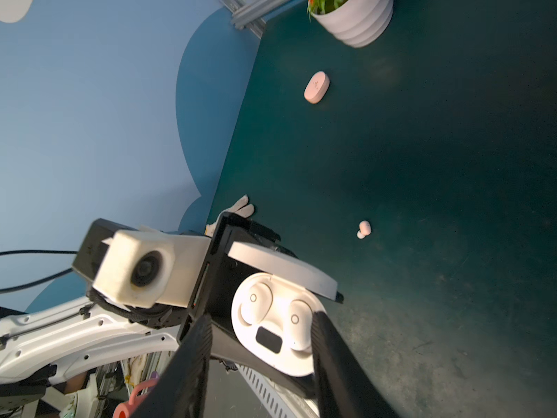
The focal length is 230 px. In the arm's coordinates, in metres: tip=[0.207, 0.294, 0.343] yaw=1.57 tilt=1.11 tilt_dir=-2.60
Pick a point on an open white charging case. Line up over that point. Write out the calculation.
Open white charging case: pixel (282, 358)
Going straight down, the gripper lands at: (297, 319)
Error right in the picture ≈ -0.010 m
Error up in the picture ≈ -0.016 m
Picture right, in the arm's axes = (cos(yaw), sin(yaw)) = (cos(1.57), sin(1.57)) = (0.001, 1.000)
Picture up, in the arm's axes = (-sin(yaw), cos(yaw)) = (-1.000, 0.001)
Move = error right · picture right + error up · picture up = -0.010 · (0.001, 1.000) + (-0.016) · (-1.000, 0.001) = (0.016, -0.010) m
Goal = tip + move = (0.207, 0.294) + (0.016, -0.010) = (0.223, 0.284) m
Distance to move = √(0.016² + (-0.010)²) = 0.019 m
Lined up to begin with (within 0.02 m)? 0.019 < 0.02, so yes
